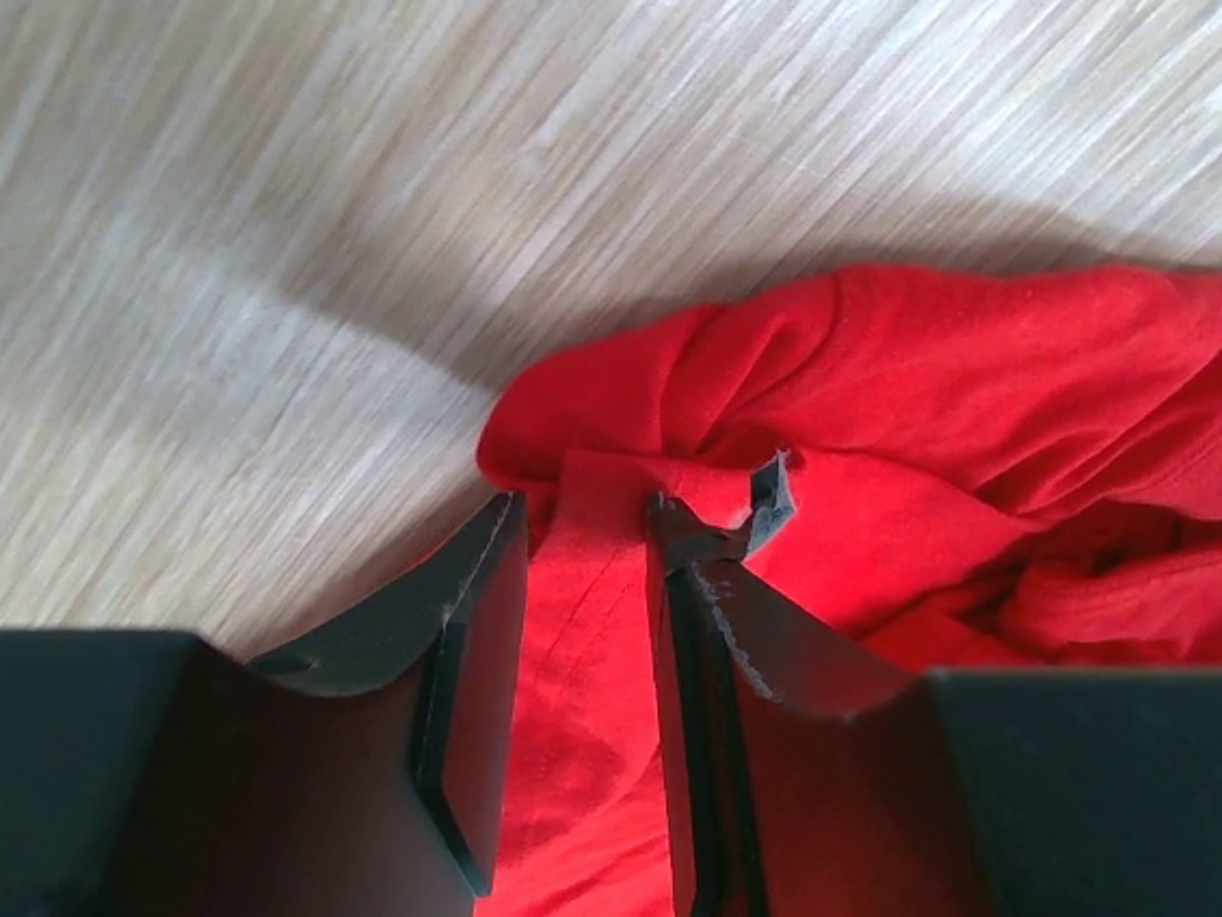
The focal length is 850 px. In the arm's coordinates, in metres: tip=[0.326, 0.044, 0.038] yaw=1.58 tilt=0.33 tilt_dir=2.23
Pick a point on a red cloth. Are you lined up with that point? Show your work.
Red cloth: pixel (1037, 463)
Going straight down, the gripper lands at: (570, 481)
Offset right in the image ~ 0.115 m
Offset up in the image ~ -0.025 m (as if seen from straight overhead; perspective puts the point's pixel above the landing spot)
Image right, in the arm's axes = (cos(yaw), sin(yaw)) = (cos(1.58), sin(1.58)) = (-0.009, 1.000)
Image up, in the arm's axes = (-sin(yaw), cos(yaw)) = (-1.000, -0.009)
Move = offset right * image right + offset up * image up = 0.115 * (-0.009, 1.000) + (-0.025) * (-1.000, -0.009) = (0.024, 0.115) m
Target = tip + move = (0.326, 0.044) + (0.024, 0.115) = (0.350, 0.159) m
Distance to move = sqrt(0.024**2 + 0.115**2) = 0.117 m
Lined up (within 0.02 m)? 0.117 >= 0.02, so no
